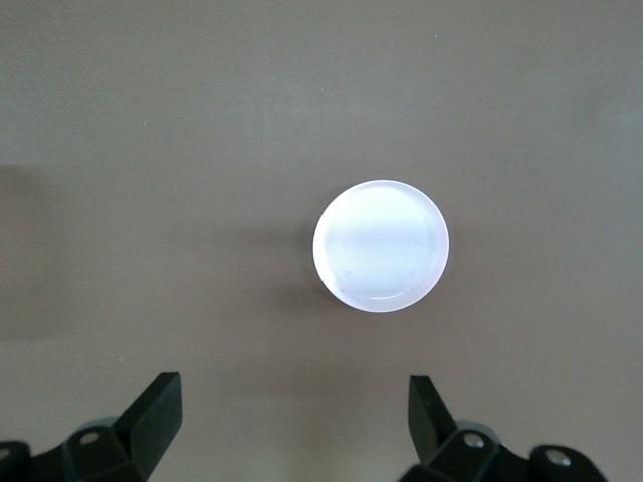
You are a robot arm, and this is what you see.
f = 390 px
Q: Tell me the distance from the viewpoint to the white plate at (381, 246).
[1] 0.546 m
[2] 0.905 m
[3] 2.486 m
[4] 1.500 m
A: [1]
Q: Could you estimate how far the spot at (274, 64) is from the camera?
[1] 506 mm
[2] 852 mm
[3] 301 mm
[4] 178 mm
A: [1]
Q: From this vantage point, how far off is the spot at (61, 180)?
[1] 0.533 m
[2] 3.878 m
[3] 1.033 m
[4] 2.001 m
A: [1]
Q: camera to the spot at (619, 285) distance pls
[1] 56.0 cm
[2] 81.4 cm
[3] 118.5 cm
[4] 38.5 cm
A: [1]
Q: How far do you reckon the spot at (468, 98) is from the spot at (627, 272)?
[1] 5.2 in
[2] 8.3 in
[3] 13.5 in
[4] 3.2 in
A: [3]
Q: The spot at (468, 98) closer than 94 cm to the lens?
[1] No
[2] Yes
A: [2]
